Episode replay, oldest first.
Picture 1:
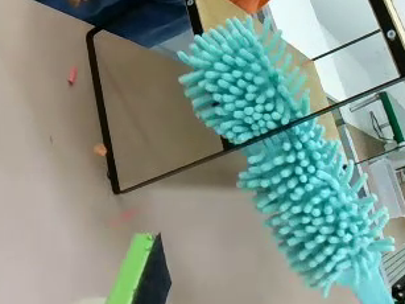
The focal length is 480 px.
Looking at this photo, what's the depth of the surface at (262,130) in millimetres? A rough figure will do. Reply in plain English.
From the look of it, the surface at (262,130) is 407 millimetres from the camera.

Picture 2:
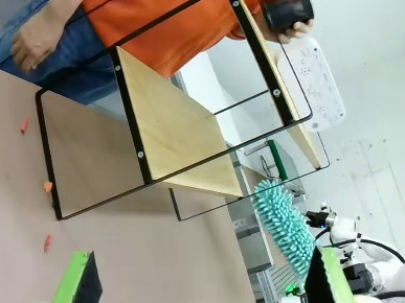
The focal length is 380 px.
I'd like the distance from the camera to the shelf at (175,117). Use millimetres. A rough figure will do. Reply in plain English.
Looking through the camera, the shelf at (175,117) is about 604 millimetres away.

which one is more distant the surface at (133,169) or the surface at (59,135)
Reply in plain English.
For the surface at (133,169) versus the surface at (59,135), the deeper object is the surface at (133,169).

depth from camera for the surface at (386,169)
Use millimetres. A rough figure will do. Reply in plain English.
Relative to the camera, the surface at (386,169) sits at a depth of 3386 millimetres.

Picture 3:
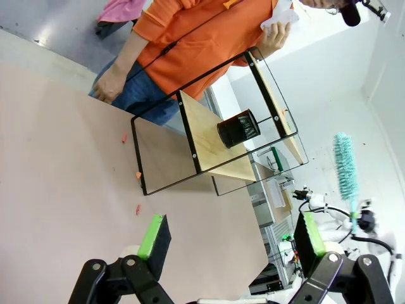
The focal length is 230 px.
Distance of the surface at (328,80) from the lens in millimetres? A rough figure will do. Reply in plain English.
The image puts the surface at (328,80) at a depth of 2705 millimetres.

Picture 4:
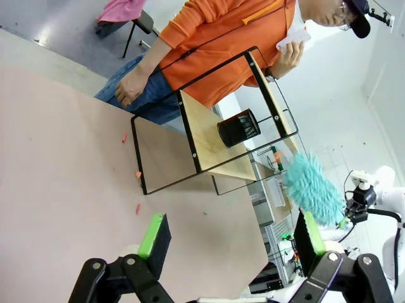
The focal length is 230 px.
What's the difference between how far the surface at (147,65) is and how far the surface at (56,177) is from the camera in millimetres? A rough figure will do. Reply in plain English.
Relative to the surface at (56,177), the surface at (147,65) is further back by 296 millimetres.

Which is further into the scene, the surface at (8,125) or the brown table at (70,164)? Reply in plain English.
Depth comparison of the surface at (8,125) and the brown table at (70,164): the farther is the brown table at (70,164).

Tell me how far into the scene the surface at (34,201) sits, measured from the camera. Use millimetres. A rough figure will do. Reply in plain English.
In camera coordinates, the surface at (34,201) has a depth of 280 millimetres.

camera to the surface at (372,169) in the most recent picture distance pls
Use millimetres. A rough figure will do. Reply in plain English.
The depth of the surface at (372,169) in the most recent picture is 2848 millimetres.

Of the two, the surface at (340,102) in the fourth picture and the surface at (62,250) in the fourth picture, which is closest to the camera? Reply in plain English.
In the comparison between the surface at (340,102) in the fourth picture and the surface at (62,250) in the fourth picture, the closer to the camera is the surface at (62,250) in the fourth picture.

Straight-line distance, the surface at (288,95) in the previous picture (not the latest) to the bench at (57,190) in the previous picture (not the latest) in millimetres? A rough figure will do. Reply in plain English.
As the crow flies, the surface at (288,95) in the previous picture (not the latest) to the bench at (57,190) in the previous picture (not the latest) is 3089 millimetres.

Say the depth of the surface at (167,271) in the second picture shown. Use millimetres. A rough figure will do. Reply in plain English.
From where the picture was taken, the surface at (167,271) in the second picture shown is about 717 millimetres away.

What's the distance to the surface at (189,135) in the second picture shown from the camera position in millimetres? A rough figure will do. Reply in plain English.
Seen from the camera, the surface at (189,135) in the second picture shown lies at a depth of 635 millimetres.

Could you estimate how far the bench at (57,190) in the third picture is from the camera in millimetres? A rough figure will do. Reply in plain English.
The distance from the camera to the bench at (57,190) in the third picture is 328 millimetres.

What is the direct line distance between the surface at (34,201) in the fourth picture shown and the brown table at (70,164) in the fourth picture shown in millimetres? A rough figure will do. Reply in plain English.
A string stretched from the surface at (34,201) in the fourth picture shown to the brown table at (70,164) in the fourth picture shown would measure 105 millimetres.

